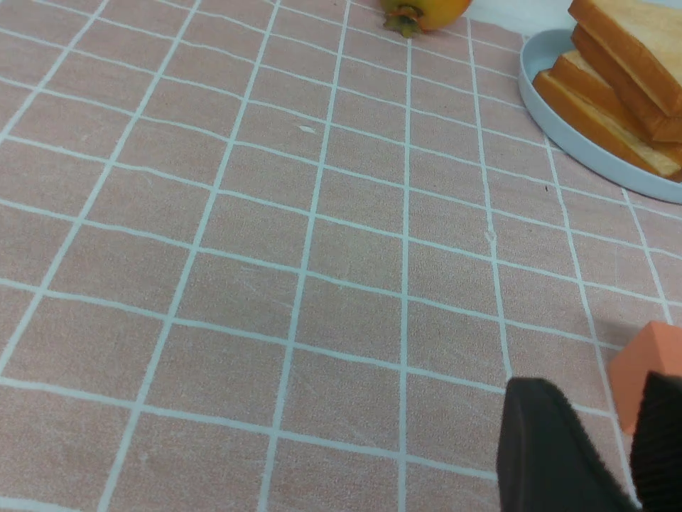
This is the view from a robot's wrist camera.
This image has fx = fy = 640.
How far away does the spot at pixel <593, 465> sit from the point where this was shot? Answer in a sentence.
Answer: Along the camera's viewing axis, the spot at pixel <593, 465> is 0.09 metres out.
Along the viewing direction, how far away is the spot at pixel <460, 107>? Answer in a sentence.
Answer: Measured from the camera, the spot at pixel <460, 107> is 0.41 metres away.
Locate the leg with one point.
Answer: No leg in view, so I can't say.
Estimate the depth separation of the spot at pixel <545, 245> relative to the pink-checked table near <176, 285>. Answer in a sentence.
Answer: How much farther the spot at pixel <545, 245> is than the pink-checked table near <176, 285> from the camera: 0.09 metres.
